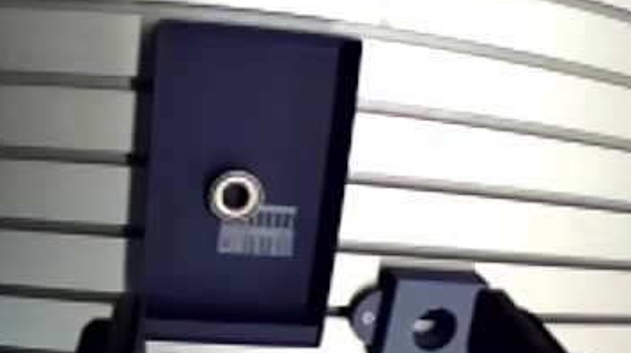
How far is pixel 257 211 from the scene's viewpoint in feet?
1.482

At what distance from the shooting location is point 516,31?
46.7 centimetres

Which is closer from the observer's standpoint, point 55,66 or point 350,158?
point 55,66

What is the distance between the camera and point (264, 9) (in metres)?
0.428

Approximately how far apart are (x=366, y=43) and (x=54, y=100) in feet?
0.678

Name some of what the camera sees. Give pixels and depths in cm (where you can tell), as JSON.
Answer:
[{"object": "shallow dark tray", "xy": [241, 86], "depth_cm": 43.0}, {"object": "white printed label", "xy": [259, 233], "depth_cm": 45.5}, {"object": "dark housing block", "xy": [399, 352], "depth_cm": 48.0}, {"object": "small ring-shaped bearing", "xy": [234, 197]}]

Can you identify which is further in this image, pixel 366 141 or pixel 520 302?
pixel 520 302

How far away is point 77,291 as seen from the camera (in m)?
0.449

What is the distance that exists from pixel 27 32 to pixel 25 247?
0.478 feet

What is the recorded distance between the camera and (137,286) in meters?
0.451

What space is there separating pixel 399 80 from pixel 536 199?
0.486ft

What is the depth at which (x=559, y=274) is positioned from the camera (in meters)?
0.525

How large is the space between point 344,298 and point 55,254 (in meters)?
0.207

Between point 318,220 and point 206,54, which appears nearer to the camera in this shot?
point 206,54

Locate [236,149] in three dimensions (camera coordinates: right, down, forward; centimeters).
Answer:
(-5.1, -1.7, 43.9)

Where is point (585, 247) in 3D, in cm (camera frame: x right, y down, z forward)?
(22.3, 5.3, 52.4)

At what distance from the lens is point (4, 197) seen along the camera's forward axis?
418 millimetres

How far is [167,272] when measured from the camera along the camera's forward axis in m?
0.447
